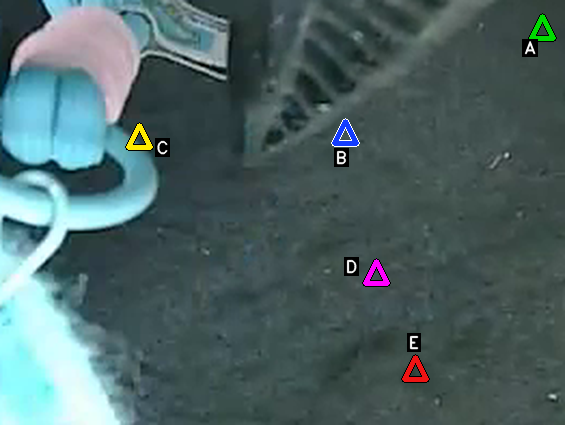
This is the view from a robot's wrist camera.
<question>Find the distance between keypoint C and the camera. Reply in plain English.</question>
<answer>Depth: 22.6 centimeters.</answer>
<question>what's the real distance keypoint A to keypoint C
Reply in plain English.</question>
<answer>Around 8.8 centimeters.</answer>
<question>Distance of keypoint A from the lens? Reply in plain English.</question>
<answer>Roughly 21.2 centimeters from the viewpoint.</answer>
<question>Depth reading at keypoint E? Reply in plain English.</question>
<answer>Roughly 25.6 centimeters from the viewpoint.</answer>
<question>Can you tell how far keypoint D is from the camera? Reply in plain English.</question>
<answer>Estimated at 24.2 centimeters.</answer>
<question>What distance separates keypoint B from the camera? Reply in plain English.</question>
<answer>Around 22.4 centimeters.</answer>
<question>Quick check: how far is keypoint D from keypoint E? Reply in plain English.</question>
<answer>Just about 3.1 centimeters.</answer>
